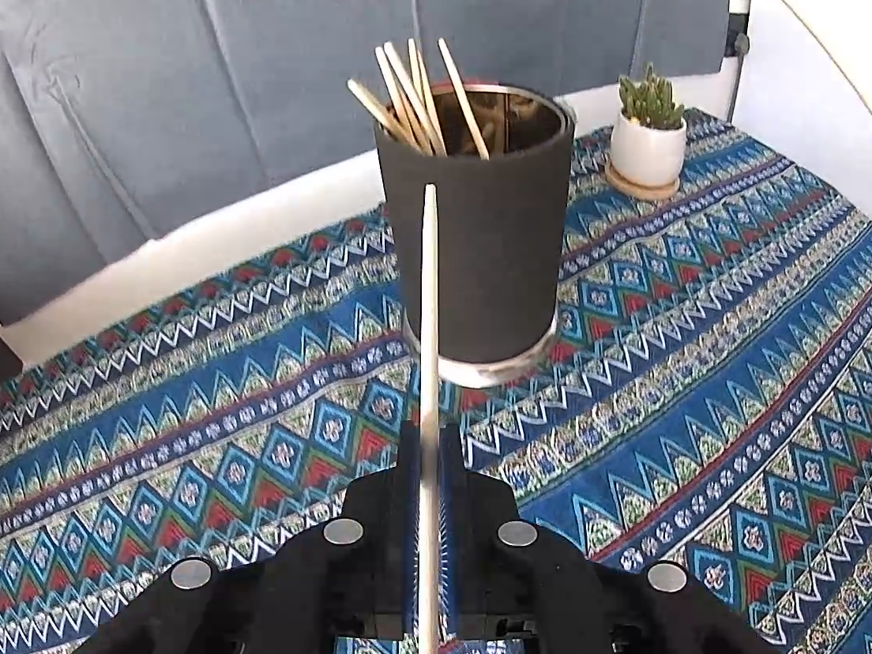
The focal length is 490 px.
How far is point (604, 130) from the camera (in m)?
0.549
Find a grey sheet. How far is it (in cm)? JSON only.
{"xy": [103, 25], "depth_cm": 30.5}
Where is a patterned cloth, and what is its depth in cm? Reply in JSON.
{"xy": [762, 400], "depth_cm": 28.4}
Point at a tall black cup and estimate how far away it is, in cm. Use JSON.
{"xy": [503, 207], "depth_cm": 22.9}
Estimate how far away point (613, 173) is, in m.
0.466
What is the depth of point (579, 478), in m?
0.270
